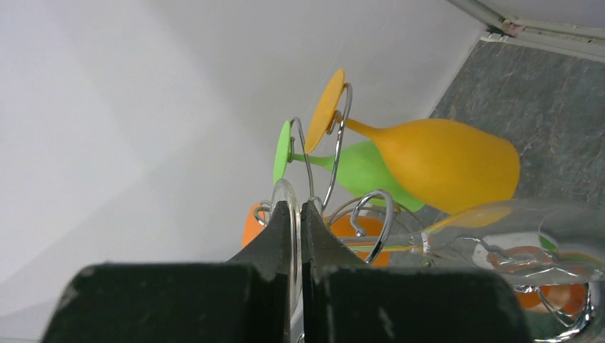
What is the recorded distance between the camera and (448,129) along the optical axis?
25.2 centimetres

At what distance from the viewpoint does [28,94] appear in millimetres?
539

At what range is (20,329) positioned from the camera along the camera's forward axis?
2.742ft

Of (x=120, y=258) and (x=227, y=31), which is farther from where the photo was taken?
(x=120, y=258)

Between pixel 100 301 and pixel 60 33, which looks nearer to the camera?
pixel 100 301

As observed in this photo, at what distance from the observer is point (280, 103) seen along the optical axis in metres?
0.62

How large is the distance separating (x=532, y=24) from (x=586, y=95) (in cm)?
16.5

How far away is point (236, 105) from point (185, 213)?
0.29 meters

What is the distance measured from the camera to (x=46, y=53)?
1.670ft

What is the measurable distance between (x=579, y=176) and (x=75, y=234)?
930 mm

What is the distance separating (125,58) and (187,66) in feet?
0.34

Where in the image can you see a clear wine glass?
[499,239]

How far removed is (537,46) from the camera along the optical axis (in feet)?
1.53

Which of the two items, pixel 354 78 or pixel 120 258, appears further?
pixel 120 258

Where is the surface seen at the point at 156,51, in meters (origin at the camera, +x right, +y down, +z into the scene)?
(-0.251, -0.211, 0.533)

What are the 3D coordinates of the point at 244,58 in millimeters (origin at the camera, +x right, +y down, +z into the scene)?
(-103, -208, 561)

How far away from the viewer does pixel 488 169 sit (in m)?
0.24

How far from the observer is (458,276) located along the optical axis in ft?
0.11
